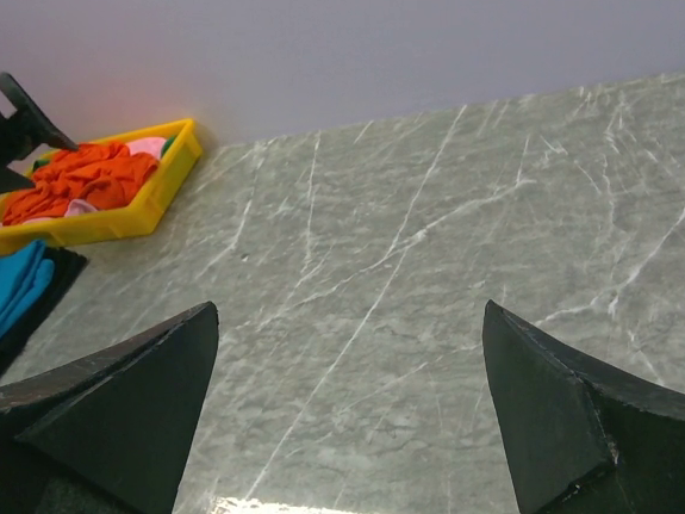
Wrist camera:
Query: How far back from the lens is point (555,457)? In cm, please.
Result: about 8.9 cm
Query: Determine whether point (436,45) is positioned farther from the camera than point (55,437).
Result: yep
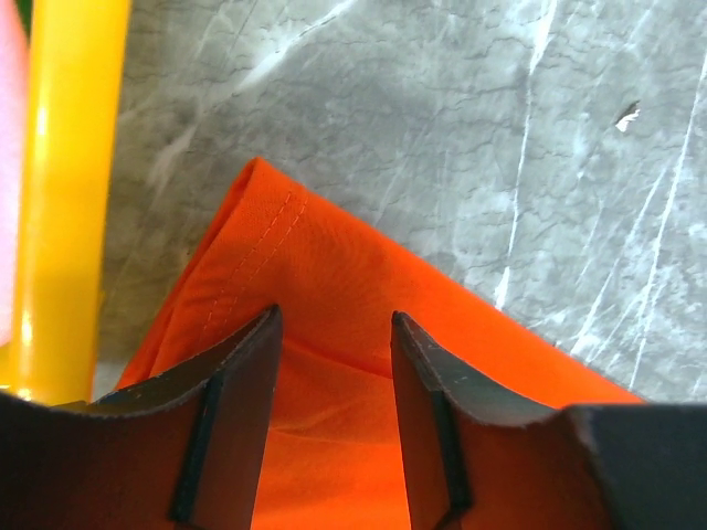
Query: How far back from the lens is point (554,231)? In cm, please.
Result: about 19.2 cm
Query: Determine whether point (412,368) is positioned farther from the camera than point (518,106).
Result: nope
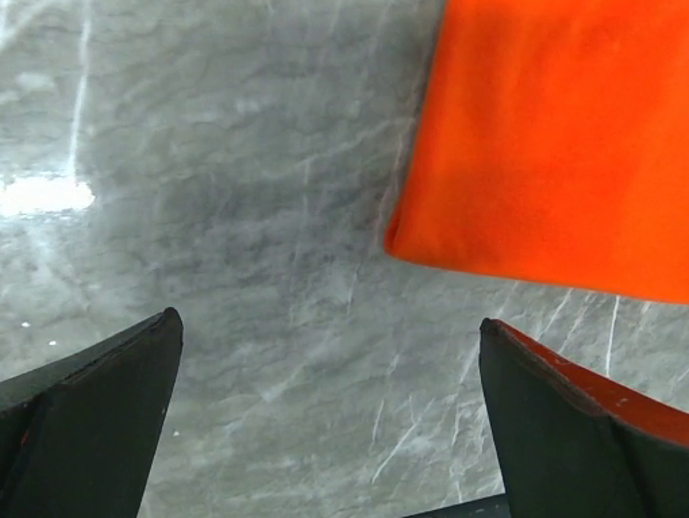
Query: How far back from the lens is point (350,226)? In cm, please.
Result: about 19.5 cm
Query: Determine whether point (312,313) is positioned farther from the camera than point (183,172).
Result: yep
